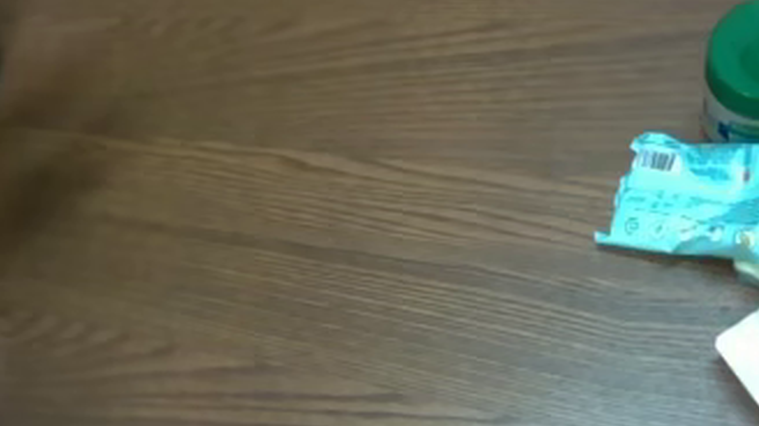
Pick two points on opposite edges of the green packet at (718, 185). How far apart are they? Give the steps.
Physical size ≈ 6.7 cm
Edges: (711, 256), (723, 145)
Size in the image = √((723 − 711)² + (256 − 145)²) = 112 px
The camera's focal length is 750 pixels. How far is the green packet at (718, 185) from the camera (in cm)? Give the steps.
Depth = focal length × physical size / size in the image = 750 × 6.7 / 112 = 44.9 cm
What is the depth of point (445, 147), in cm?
54.1
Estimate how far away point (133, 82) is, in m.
0.670
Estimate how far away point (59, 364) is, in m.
0.589
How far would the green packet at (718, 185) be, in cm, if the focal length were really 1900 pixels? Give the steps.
Depth = focal length × physical size / size in the image = 1900 × 6.7 / 112 = 113.7 cm
